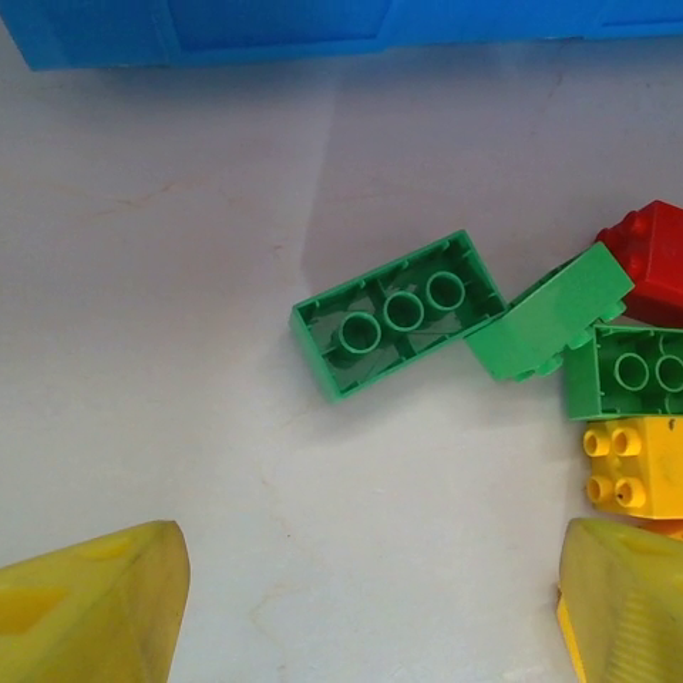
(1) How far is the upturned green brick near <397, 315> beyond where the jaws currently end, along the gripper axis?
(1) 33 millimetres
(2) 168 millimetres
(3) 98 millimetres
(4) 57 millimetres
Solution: 3
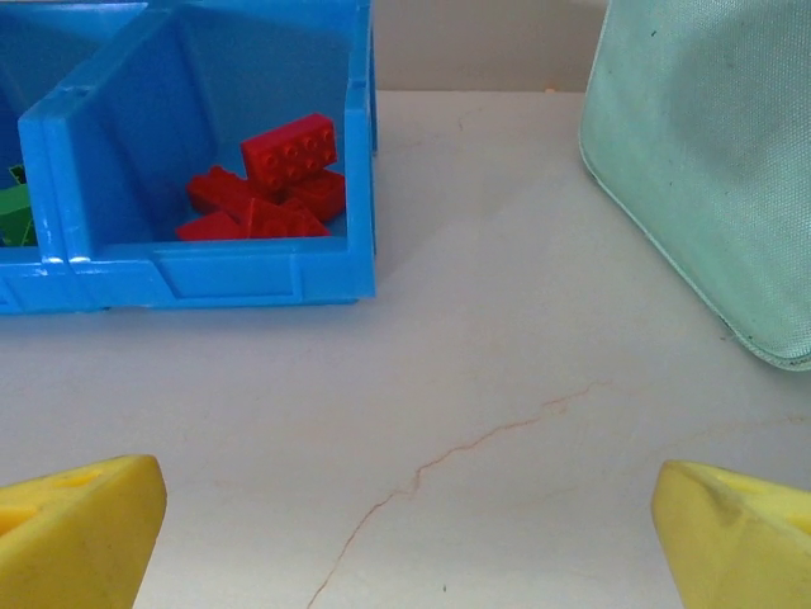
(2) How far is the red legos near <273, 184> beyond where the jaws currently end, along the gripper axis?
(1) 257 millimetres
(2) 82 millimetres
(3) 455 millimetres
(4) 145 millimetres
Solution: 1
